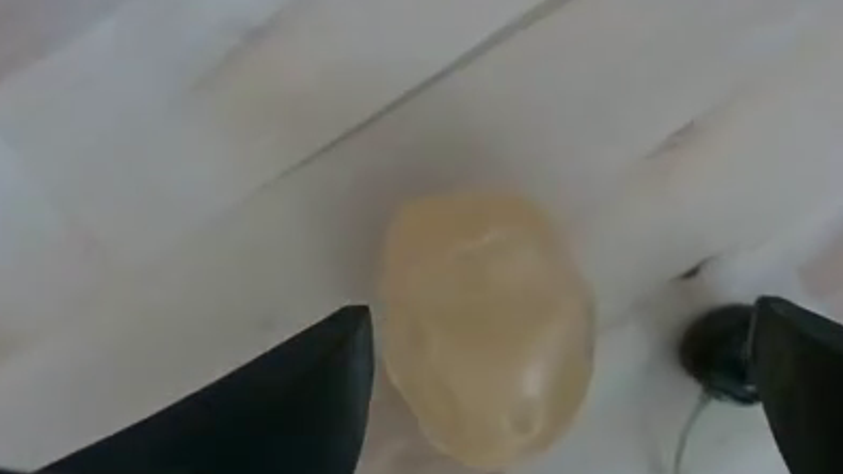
Query: The gripper should point straight at the dark cherry at (724, 353). How far must it move in each in-plane direction?
Result: 4.5 centimetres to the right and 3.4 centimetres down.
Query: In the direction the gripper is pointing, how far off is the dark cherry at (724, 353)?
Result: 4.9 centimetres.
